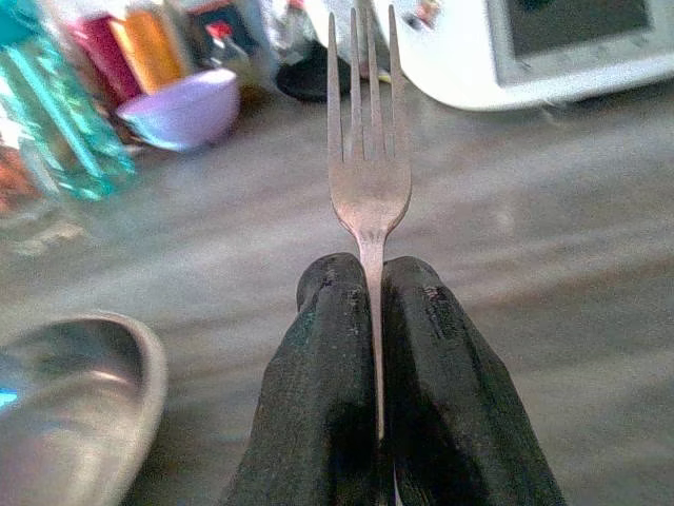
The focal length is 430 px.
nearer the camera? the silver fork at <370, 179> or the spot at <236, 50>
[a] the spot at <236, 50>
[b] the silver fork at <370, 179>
[b] the silver fork at <370, 179>
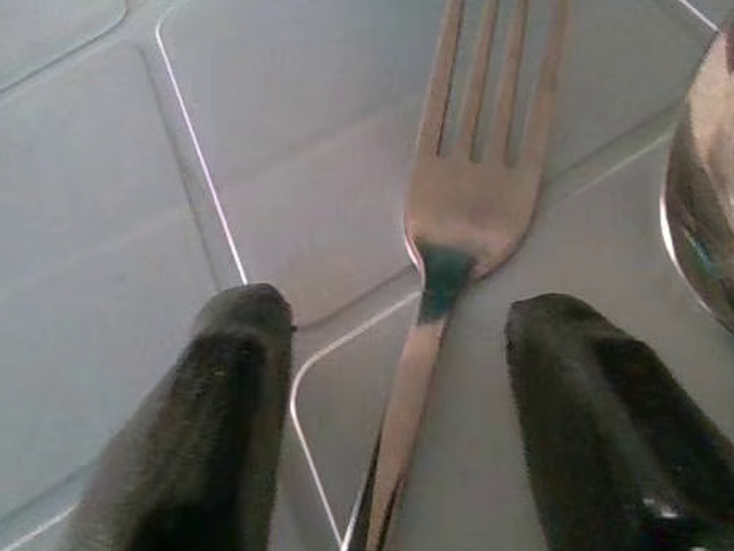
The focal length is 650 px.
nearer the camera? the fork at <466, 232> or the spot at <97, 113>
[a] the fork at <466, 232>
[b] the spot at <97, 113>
[a] the fork at <466, 232>
